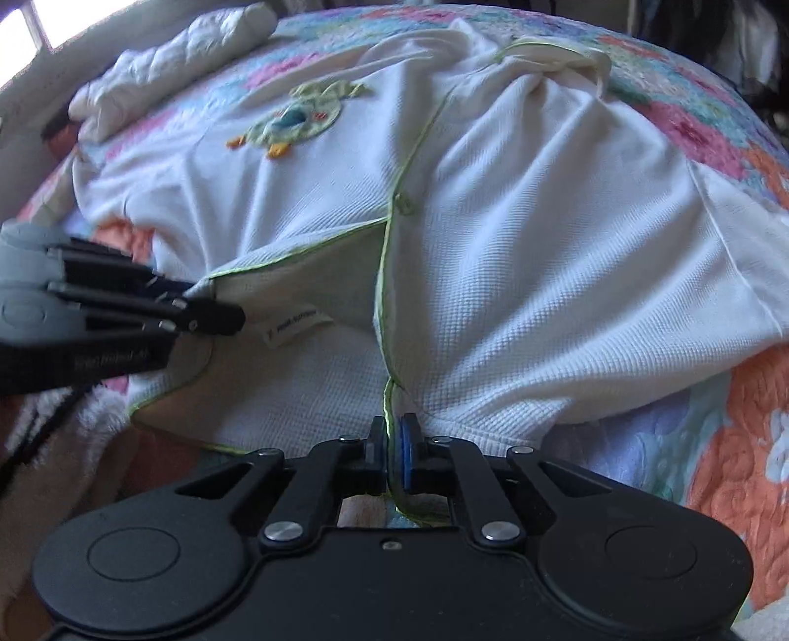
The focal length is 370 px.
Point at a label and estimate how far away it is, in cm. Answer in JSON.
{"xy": [291, 321], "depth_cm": 19.9}
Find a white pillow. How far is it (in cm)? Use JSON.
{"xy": [141, 79], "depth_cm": 45.7}
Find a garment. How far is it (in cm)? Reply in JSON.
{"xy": [491, 245], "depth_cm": 20.8}
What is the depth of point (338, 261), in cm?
20.5
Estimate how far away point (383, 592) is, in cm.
4.5
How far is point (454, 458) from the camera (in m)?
0.088
